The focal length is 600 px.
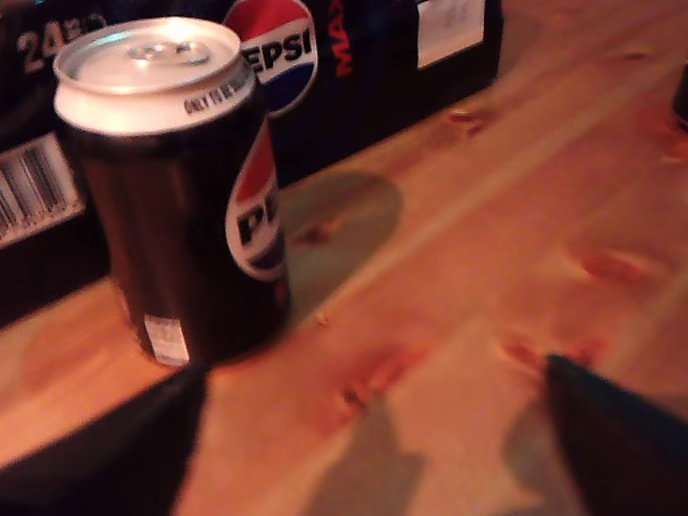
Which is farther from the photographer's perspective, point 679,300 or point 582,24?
point 582,24

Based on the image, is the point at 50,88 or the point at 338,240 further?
the point at 338,240

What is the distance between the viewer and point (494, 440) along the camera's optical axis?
0.207m

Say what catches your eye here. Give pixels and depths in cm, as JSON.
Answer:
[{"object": "black shrink-wrapped Pepsi Max multipack", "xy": [358, 11], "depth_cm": 30.5}]

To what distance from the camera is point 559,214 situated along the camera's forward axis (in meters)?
0.301

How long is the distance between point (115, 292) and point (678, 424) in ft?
0.756

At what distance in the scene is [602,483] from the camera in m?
0.106

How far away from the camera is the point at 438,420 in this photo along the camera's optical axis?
0.213m

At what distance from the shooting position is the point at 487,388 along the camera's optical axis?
22.3cm

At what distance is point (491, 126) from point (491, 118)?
0.40 inches

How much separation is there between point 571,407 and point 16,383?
0.671 ft

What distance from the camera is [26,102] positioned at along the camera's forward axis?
22.0 cm

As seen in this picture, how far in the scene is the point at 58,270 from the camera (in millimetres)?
255

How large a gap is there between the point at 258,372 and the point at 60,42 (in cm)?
14.2

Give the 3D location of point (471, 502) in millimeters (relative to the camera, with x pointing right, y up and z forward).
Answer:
(40, -76, 190)

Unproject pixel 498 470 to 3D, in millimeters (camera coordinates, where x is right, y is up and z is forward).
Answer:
(50, -69, 198)

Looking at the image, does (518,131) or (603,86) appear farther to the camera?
(603,86)

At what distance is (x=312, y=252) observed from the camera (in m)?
0.284
